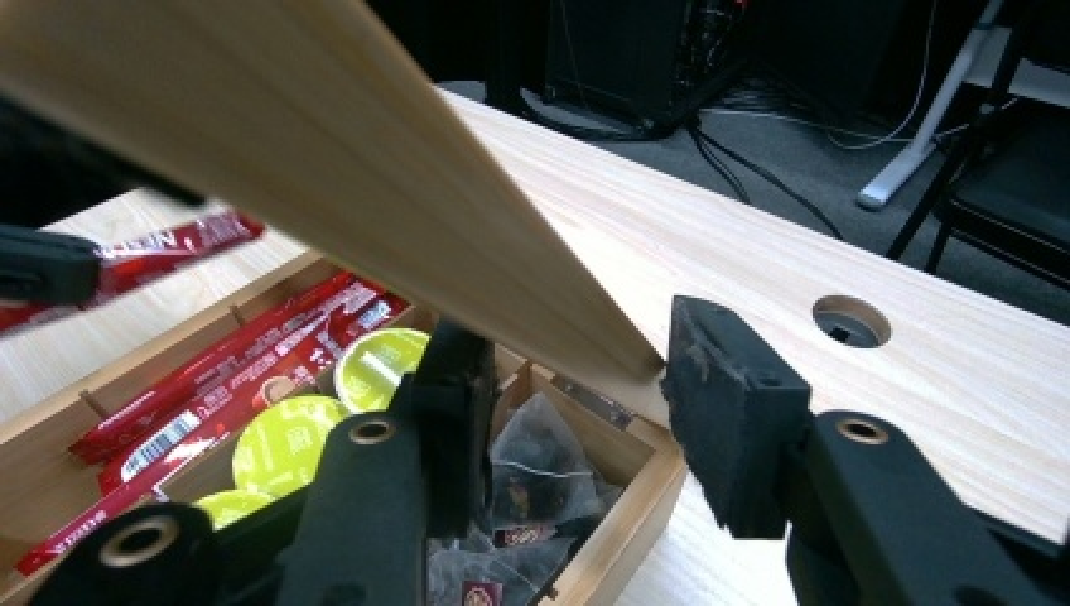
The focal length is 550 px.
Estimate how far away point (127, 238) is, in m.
0.439
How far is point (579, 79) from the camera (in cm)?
173.6
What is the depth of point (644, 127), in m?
1.812
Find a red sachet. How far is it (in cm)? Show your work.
Position in the image: (147, 258)
Edges: (117, 246), (135, 287)
Apparent size = √((135 − 117)² + (287 − 246)²) = 45 px
Actual size ≈ 2.0 cm
Distance from the camera = focal length × actual size / apparent size = 550 × 2.0 / 45 = 24.4 cm
